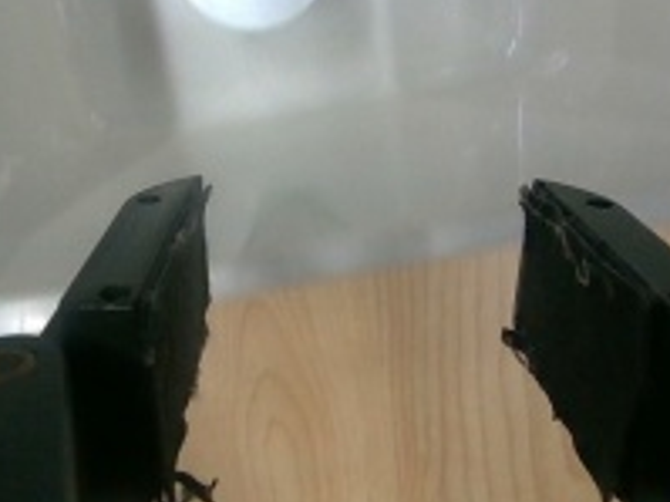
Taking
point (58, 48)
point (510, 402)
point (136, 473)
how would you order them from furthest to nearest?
point (510, 402), point (58, 48), point (136, 473)

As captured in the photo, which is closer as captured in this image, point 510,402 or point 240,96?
point 240,96

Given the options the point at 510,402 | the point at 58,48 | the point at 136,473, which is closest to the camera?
the point at 136,473

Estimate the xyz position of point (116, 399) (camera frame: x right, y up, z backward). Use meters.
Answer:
(-0.023, -0.015, -0.076)

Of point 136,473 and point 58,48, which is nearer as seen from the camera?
point 136,473

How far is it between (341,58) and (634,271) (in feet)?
0.567

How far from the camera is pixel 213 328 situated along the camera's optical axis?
0.266m

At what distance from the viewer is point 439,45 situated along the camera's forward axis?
0.242 meters

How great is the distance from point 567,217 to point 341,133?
0.452 feet

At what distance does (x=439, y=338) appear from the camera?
11.04 inches

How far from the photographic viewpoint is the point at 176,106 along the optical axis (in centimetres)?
23.6

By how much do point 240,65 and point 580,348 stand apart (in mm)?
172

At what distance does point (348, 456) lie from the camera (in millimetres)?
292

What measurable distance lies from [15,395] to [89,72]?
18.6cm

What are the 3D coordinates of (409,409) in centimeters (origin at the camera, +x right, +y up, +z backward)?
(2.8, -6.1, -28.9)

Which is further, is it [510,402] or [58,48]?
[510,402]

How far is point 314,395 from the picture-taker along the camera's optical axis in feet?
0.922

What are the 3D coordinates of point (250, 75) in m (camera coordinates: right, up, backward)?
(-0.028, 0.058, -0.236)

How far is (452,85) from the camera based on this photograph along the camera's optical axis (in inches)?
9.57

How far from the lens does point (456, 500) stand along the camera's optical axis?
1.004ft

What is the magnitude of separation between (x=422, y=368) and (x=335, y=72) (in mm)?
117

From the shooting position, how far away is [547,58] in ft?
0.769

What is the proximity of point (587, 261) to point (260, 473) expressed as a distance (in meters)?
0.225
